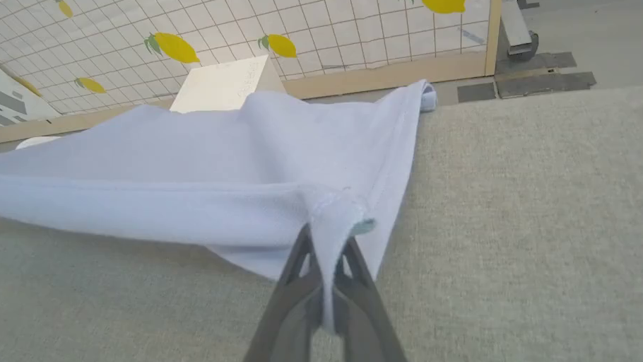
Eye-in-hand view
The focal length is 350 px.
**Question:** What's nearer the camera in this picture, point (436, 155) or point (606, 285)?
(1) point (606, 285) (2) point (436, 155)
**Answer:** (1)

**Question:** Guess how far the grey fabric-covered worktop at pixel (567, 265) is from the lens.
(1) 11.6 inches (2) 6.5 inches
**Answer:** (2)

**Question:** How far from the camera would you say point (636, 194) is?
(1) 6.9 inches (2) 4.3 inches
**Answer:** (1)

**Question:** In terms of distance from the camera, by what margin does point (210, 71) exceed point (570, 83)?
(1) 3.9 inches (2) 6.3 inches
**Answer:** (2)

